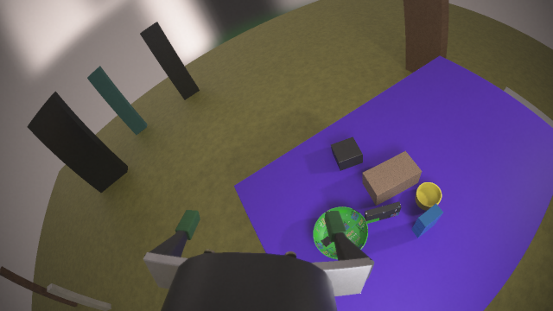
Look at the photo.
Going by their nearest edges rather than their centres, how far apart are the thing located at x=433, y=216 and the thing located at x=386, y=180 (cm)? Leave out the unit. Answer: 8.8
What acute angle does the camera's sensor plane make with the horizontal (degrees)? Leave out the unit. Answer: 43
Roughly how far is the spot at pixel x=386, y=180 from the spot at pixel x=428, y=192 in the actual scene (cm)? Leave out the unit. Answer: 12.0
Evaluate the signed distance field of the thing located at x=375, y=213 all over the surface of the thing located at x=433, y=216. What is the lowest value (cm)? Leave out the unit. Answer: 4.7
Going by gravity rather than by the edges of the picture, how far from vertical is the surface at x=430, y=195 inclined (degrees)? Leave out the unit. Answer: 89
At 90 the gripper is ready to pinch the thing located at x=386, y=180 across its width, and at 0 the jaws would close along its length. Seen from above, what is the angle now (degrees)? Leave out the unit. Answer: 16
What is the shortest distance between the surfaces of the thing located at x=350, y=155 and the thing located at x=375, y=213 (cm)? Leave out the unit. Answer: 15.0
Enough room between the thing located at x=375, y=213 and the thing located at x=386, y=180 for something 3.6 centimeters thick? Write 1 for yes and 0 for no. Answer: 0
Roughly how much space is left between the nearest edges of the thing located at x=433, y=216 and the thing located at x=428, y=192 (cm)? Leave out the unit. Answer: 1.5
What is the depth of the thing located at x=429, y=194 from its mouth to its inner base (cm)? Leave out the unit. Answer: 1.9
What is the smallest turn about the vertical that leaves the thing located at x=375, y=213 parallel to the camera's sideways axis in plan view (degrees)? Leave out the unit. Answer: 3
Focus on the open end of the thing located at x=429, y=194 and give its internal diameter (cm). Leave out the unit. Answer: 5.9
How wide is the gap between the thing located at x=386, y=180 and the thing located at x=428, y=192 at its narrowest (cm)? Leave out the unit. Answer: 1.6
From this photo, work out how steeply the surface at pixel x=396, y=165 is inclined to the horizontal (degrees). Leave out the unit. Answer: 0
